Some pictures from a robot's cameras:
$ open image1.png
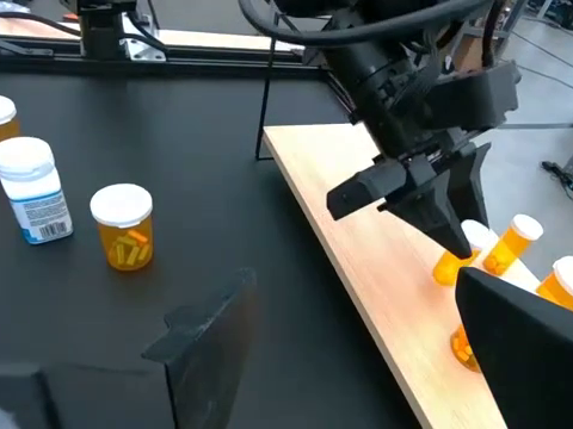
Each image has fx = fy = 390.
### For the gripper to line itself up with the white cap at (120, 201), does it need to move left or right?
left

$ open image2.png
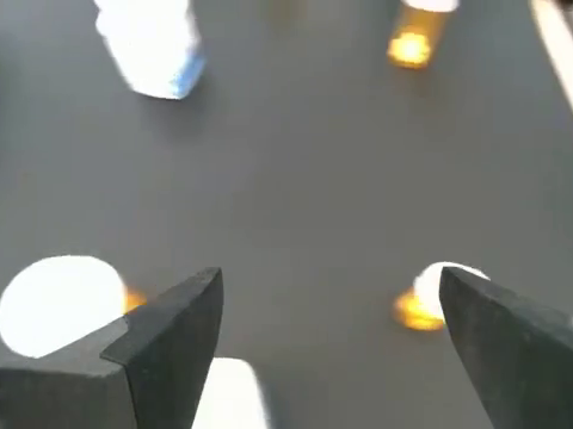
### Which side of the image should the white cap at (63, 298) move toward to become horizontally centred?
right

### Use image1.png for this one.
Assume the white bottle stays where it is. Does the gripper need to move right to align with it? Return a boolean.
false

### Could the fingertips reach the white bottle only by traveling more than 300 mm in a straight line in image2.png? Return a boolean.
false

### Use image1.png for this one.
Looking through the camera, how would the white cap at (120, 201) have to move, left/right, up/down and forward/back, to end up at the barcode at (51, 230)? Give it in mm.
75 left, then 24 down, then 26 forward

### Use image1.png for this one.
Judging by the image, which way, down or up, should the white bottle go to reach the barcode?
down

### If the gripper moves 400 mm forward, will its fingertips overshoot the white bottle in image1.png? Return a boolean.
true

